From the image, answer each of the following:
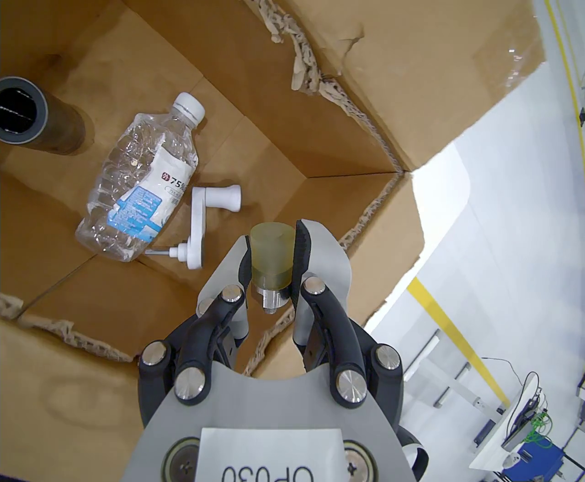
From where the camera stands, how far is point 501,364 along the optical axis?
2.051m

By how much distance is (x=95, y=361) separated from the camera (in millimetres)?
132

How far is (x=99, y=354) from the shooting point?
137 millimetres

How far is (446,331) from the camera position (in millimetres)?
1616

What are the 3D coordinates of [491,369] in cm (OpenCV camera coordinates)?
(213.5, 134.7, 200.5)

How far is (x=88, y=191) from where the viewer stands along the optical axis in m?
0.230

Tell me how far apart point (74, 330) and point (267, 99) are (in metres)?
0.233

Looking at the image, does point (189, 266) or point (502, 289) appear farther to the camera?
point (502, 289)

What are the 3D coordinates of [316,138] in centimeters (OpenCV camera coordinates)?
(3.2, -9.1, 20.4)

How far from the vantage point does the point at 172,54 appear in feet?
0.749

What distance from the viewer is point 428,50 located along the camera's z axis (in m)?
0.121

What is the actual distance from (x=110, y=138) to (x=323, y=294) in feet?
0.906

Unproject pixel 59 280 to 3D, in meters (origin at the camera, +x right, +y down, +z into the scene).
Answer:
(-0.171, 0.035, 0.162)

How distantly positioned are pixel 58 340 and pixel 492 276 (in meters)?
2.471

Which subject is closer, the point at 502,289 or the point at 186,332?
the point at 186,332

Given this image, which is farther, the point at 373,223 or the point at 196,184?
the point at 196,184

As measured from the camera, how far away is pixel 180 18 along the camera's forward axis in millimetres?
171

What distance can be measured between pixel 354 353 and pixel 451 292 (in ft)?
6.386

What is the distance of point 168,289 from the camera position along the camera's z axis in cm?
26.4

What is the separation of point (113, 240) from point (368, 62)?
260 millimetres

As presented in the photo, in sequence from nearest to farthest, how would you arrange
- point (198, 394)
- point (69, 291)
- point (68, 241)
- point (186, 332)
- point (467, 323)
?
point (198, 394), point (186, 332), point (69, 291), point (68, 241), point (467, 323)

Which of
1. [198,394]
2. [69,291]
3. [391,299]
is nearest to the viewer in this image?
[198,394]

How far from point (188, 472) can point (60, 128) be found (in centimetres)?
25.0
